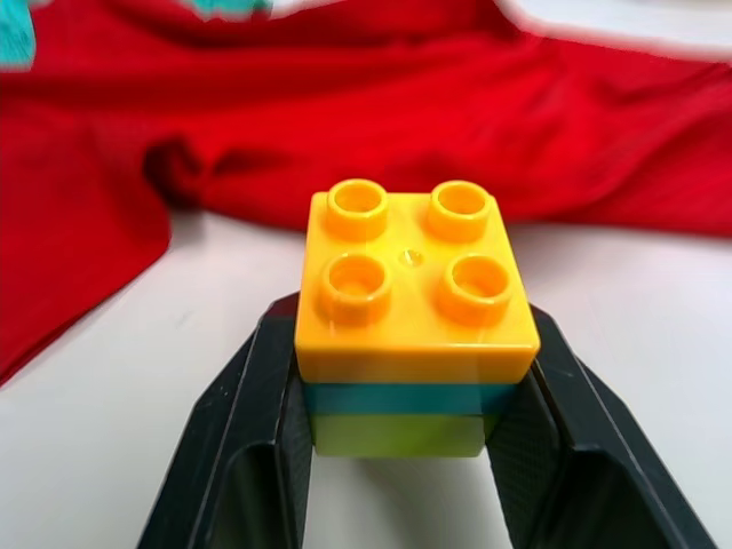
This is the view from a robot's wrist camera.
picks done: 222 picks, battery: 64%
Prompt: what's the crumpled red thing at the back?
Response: a piece of cloth

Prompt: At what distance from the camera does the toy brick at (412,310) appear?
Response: 6.4 cm.

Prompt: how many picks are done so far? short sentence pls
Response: 222 picks are done so far.

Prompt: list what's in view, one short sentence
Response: A stack of orange, teal and green toy bricks between black gripper fingers, with a red cloth on a white surface behind.

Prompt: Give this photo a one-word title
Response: Bricks

